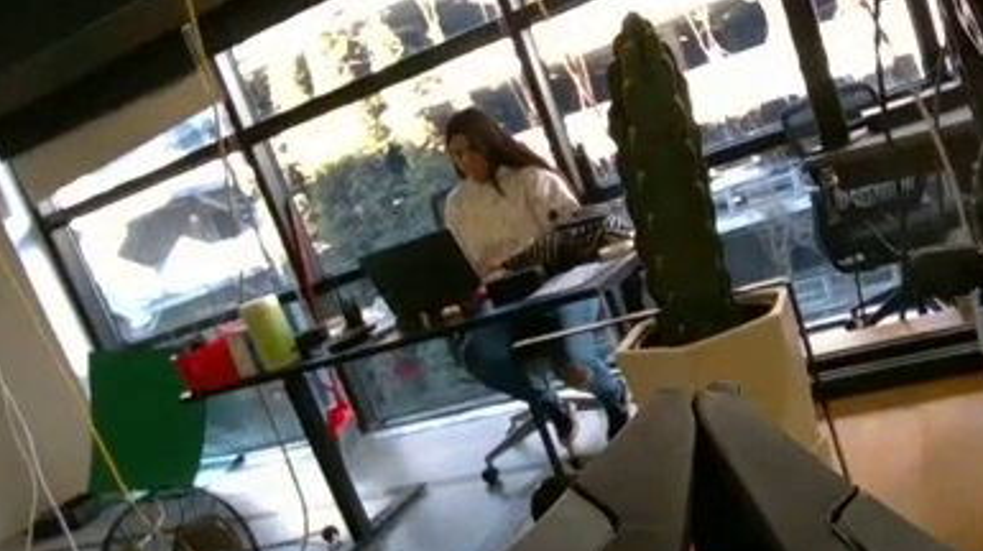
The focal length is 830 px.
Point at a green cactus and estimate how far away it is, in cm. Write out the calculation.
Location: (662, 169)
Edge pixels: (627, 186), (706, 168)
Apparent span = √((706 - 627)² + (186 - 168)²) = 81 px
True span ≈ 5.9 cm
Distance = focal length × true span / apparent span = 830 × 5.9 / 81 = 60.5 cm
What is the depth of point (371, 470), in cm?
353.0
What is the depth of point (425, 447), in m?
3.545
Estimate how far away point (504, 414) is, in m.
3.560
